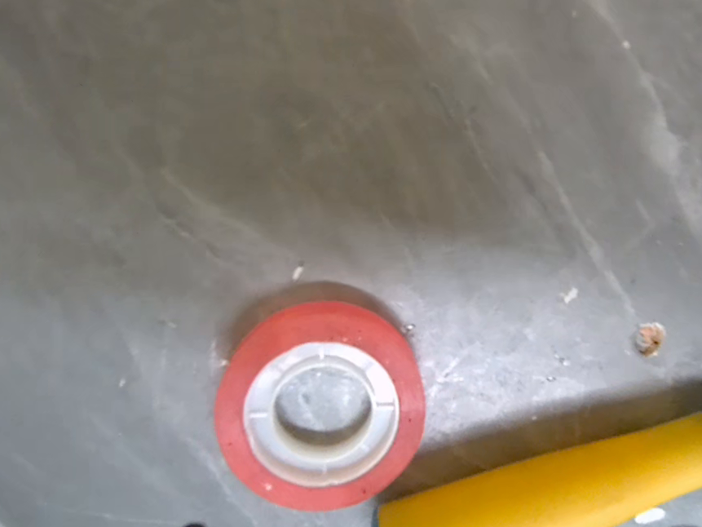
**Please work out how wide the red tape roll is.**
about 54 mm

